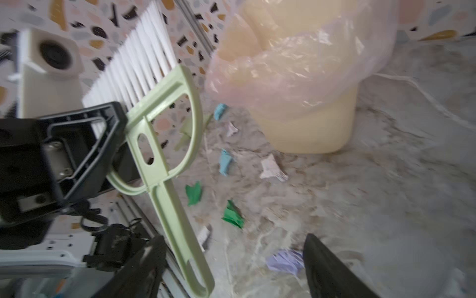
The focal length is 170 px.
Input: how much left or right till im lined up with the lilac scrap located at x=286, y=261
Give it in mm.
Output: It's 101 mm to the right.
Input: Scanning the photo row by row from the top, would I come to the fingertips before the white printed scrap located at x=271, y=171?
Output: No.
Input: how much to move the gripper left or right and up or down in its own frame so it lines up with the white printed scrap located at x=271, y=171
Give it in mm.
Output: Shift 92 mm to the right and 135 mm down.
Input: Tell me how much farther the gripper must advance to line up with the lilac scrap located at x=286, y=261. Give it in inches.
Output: 5.0 in in the pointing direction.
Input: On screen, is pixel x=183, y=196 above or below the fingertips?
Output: Pixel x=183, y=196 appears above the fingertips in the photo.
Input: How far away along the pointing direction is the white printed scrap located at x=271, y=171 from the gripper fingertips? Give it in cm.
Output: Estimated 26.3 cm.
